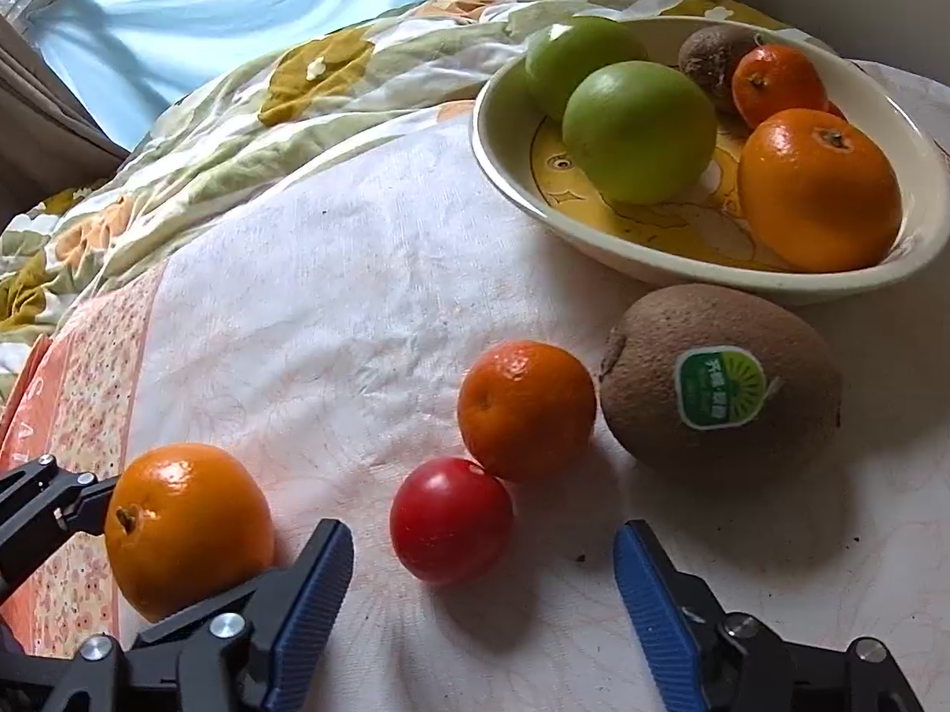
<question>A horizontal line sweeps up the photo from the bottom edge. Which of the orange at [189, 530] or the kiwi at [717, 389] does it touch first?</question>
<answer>the orange</answer>
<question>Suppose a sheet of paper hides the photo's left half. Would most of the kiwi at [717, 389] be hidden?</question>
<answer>no</answer>
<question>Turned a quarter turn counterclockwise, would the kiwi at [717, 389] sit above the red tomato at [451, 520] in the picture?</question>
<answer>yes</answer>
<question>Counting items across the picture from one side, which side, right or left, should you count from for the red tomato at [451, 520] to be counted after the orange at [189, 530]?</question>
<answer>left</answer>
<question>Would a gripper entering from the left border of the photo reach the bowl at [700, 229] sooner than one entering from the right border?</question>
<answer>no</answer>
